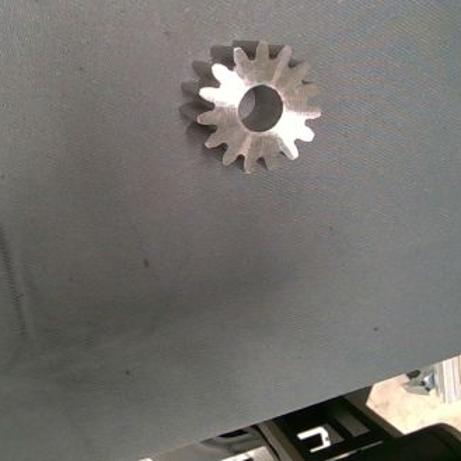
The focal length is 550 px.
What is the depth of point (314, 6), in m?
0.19
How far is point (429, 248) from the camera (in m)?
0.22
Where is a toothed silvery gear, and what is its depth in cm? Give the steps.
Location: (264, 132)
Endpoints: (243, 49), (271, 169)
Size in pixels = √((271 - 243)² + (169 - 49)²) = 123 px
Real size ≈ 3.8 cm
Distance = focal length · real size / size in pixels = 550 · 3.8 / 123 = 17.0 cm
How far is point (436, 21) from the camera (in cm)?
19.7
